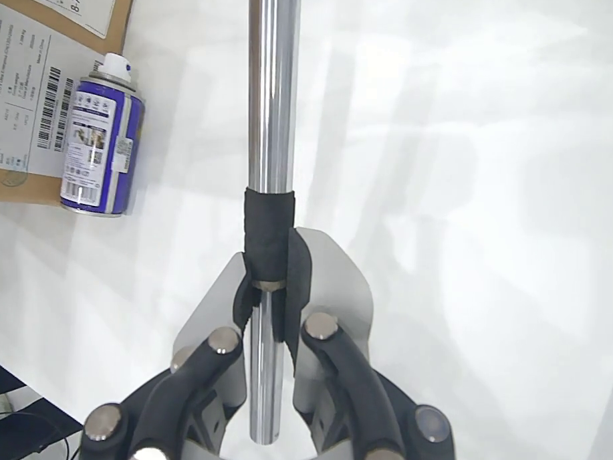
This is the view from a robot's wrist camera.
* **length estimate for the blue spray can at (x=103, y=146):** 125 millimetres
* **camera range to the shiny metal rod at (x=273, y=38):** 88 millimetres
